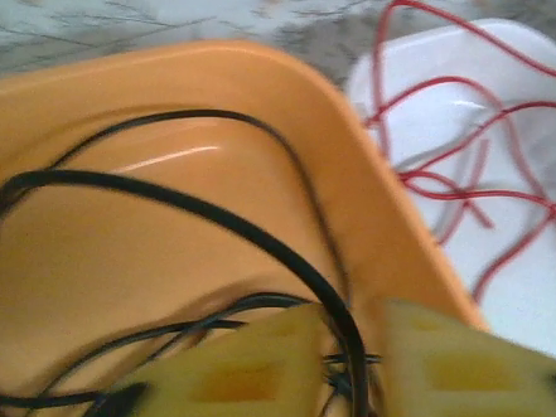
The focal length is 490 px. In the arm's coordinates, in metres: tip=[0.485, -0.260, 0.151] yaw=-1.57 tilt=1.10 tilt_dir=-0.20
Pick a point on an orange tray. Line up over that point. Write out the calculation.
Orange tray: pixel (351, 159)
Where the gripper would land: (237, 406)
Offset right in the image ≈ 0.025 m
Offset up in the image ≈ 0.083 m
Image right, in the arm's axes = (cos(yaw), sin(yaw)) = (cos(-1.57), sin(-1.57)) = (0.001, -1.000)
Image up, in the arm's axes = (-sin(yaw), cos(yaw)) = (1.000, 0.001)
Move = offset right * image right + offset up * image up = 0.025 * (0.001, -1.000) + 0.083 * (1.000, 0.001) = (0.083, -0.025) m
New position = tip + move = (0.485, -0.260) + (0.083, -0.025) = (0.568, -0.285) m
Length of the move = sqrt(0.083^2 + (-0.025)^2) = 0.087 m
Lined up before moving (within 0.02 m)? 0.087 >= 0.02, so no
